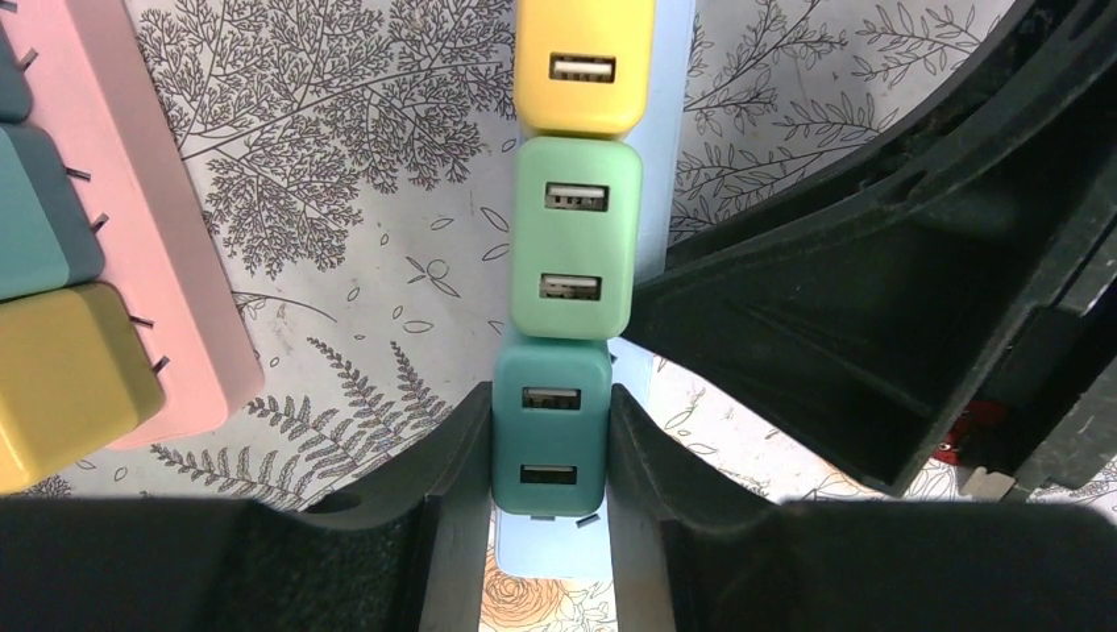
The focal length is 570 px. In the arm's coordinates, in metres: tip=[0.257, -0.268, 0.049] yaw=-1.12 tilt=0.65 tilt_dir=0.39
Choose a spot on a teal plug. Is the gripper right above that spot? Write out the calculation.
Teal plug: pixel (552, 382)
Going straight down, the gripper lands at: (553, 393)
Error right in the picture ≈ -0.002 m
Error up in the picture ≈ 0.013 m
Picture right, in the arm's axes = (cos(yaw), sin(yaw)) = (cos(-1.12), sin(-1.12)) = (0.436, -0.900)
Picture up, in the arm's axes = (-sin(yaw), cos(yaw)) = (0.900, 0.436)
Move = error right × picture right + error up × picture up = -0.002 × (0.436, -0.900) + 0.013 × (0.900, 0.436) = (0.011, 0.007) m
New position = tip + move = (0.257, -0.268) + (0.011, 0.007) = (0.268, -0.261) m
Length of the move = √(0.011² + 0.007²) = 0.013 m
Lined up (within 0.02 m)? 0.013 < 0.02, so yes
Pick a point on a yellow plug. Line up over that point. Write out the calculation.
Yellow plug: pixel (584, 38)
Going straight down, the gripper lands at: (553, 393)
Error right in the picture ≈ 0.004 m
Error up in the picture ≈ 0.079 m
Picture right, in the arm's axes = (cos(yaw), sin(yaw)) = (cos(-1.12), sin(-1.12)) = (0.436, -0.900)
Picture up, in the arm's axes = (-sin(yaw), cos(yaw)) = (0.900, 0.436)
Move = error right × picture right + error up × picture up = 0.004 × (0.436, -0.900) + 0.079 × (0.900, 0.436) = (0.073, 0.031) m
New position = tip + move = (0.257, -0.268) + (0.073, 0.031) = (0.330, -0.237) m
Length of the move = √(0.073² + 0.031²) = 0.079 m
Lined up already (within 0.02 m)? 0.079 ≥ 0.02, so no
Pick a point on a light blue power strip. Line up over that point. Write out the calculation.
Light blue power strip: pixel (556, 547)
Going straight down, the gripper lands at: (553, 393)
Error right in the picture ≈ 0.001 m
Error up in the picture ≈ -0.059 m
Picture right, in the arm's axes = (cos(yaw), sin(yaw)) = (cos(-1.12), sin(-1.12)) = (0.436, -0.900)
Picture up, in the arm's axes = (-sin(yaw), cos(yaw)) = (0.900, 0.436)
Move = error right × picture right + error up × picture up = 0.001 × (0.436, -0.900) + (-0.059) × (0.900, 0.436) = (-0.053, -0.027) m
New position = tip + move = (0.257, -0.268) + (-0.053, -0.027) = (0.204, -0.295) m
Length of the move = √((-0.053)² + (-0.027)²) = 0.059 m
Lined up already (within 0.02 m)? 0.059 ≥ 0.02, so no
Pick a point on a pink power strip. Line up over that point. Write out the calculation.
Pink power strip: pixel (99, 112)
Going straight down, the gripper lands at: (553, 393)
Error right in the picture ≈ -0.119 m
Error up in the picture ≈ 0.072 m
Picture right, in the arm's axes = (cos(yaw), sin(yaw)) = (cos(-1.12), sin(-1.12)) = (0.436, -0.900)
Picture up, in the arm's axes = (-sin(yaw), cos(yaw)) = (0.900, 0.436)
Move = error right × picture right + error up × picture up = -0.119 × (0.436, -0.900) + 0.072 × (0.900, 0.436) = (0.013, 0.138) m
New position = tip + move = (0.257, -0.268) + (0.013, 0.138) = (0.270, -0.130) m
Length of the move = √(0.013² + 0.138²) = 0.139 m
Lined up already (within 0.02 m)? 0.139 ≥ 0.02, so no
